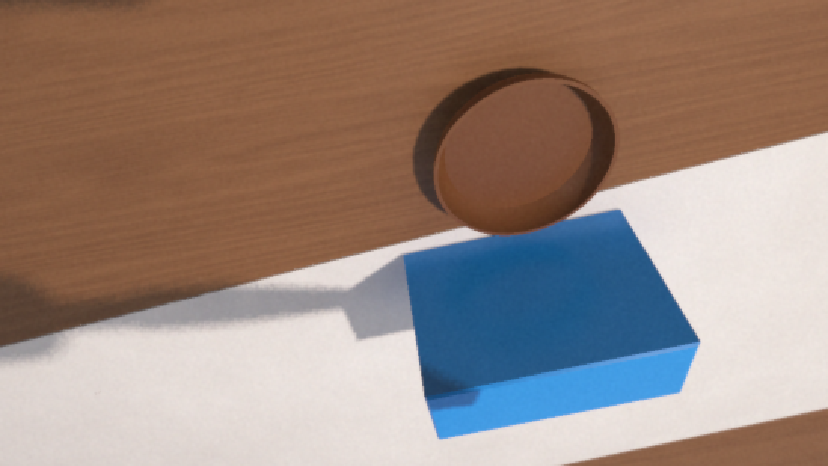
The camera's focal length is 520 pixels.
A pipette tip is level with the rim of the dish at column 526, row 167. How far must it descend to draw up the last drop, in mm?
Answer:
8 millimeters
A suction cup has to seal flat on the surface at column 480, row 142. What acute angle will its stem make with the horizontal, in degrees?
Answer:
90°
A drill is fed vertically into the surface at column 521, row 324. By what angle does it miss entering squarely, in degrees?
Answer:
90°
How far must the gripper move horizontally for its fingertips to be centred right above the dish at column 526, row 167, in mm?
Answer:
60 millimeters
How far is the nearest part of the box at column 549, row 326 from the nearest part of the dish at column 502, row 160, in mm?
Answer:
7 millimeters
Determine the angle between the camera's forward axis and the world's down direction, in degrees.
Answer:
43°
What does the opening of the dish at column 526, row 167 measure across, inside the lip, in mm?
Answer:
49 millimeters
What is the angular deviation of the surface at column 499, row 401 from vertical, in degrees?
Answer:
90°
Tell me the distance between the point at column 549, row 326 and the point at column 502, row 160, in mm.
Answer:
49 millimeters
